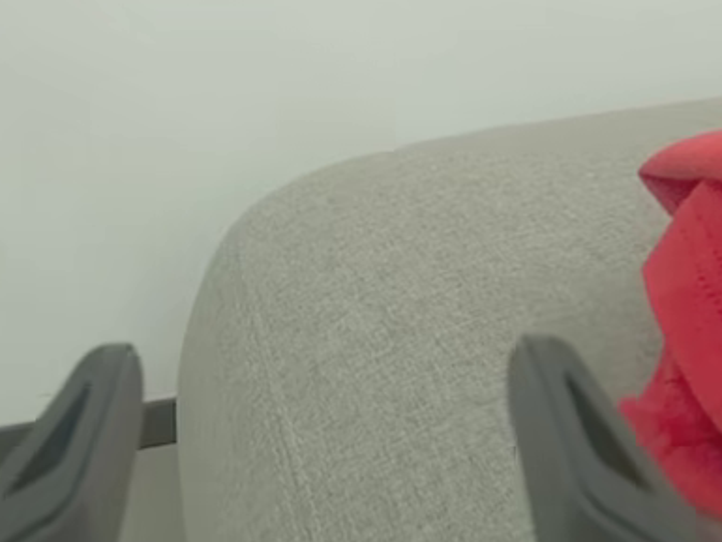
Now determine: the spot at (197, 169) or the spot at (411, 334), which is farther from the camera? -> The spot at (197, 169).
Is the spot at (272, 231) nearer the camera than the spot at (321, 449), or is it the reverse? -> The spot at (321, 449).
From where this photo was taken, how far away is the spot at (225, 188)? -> 73.4 centimetres.
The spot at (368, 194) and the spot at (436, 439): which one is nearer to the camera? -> The spot at (436, 439).
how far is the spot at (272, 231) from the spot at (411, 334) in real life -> 12.6 centimetres.
